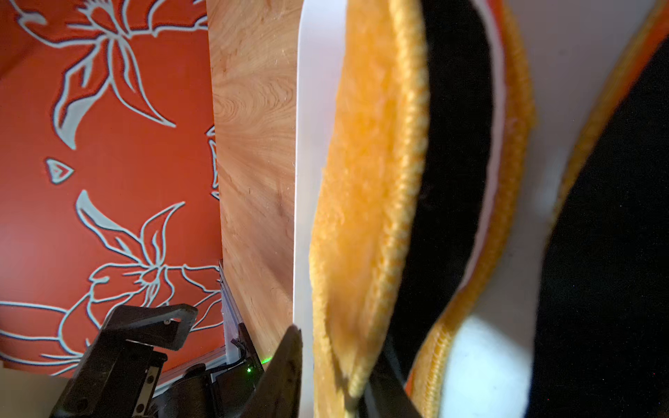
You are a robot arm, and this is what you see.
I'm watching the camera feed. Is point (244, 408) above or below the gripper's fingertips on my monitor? Point (244, 408) appears below the gripper's fingertips in the camera image.
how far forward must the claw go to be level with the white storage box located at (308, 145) It's 6.0 cm.
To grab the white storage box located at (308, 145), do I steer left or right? Left, that's it.
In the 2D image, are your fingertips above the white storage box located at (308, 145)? No.
